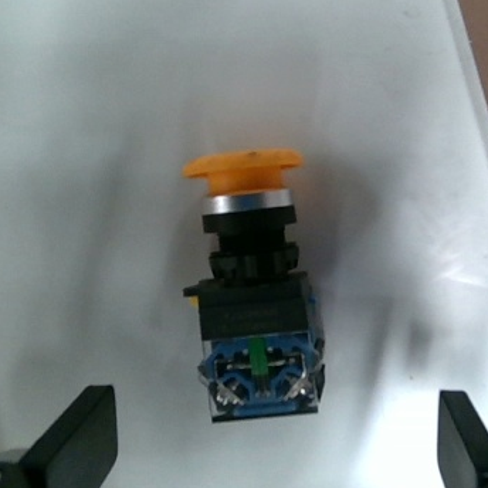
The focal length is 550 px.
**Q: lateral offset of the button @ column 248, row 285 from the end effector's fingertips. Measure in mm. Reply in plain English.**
Looks like 10 mm to the left.

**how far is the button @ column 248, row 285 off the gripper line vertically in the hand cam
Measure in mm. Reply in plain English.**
Nudge it 35 mm up.

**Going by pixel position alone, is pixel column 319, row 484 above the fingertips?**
No.

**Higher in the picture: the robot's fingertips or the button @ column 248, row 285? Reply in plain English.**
The button @ column 248, row 285 is higher in the picture.

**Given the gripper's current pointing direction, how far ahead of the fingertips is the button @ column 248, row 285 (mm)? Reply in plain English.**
Roughly 6 mm ahead of the tips.

